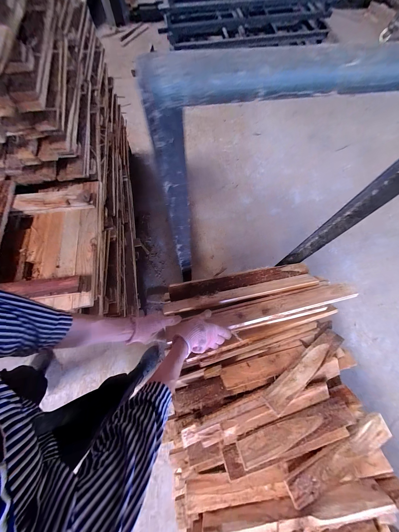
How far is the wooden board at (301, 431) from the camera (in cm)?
45.2
